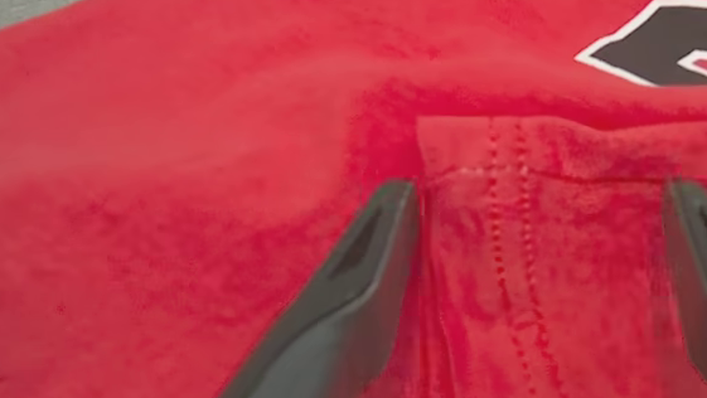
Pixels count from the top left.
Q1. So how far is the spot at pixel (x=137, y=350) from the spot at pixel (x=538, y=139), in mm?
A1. It's about 75 mm.

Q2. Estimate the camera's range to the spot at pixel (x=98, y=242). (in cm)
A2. Estimated at 11.8 cm.

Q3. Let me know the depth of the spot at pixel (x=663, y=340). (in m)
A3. Approximately 0.094 m.

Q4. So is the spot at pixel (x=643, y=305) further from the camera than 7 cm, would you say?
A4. Yep

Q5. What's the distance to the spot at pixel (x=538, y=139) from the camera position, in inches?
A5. Depth: 4.2 in.

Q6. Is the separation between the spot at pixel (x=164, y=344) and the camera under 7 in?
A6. Yep

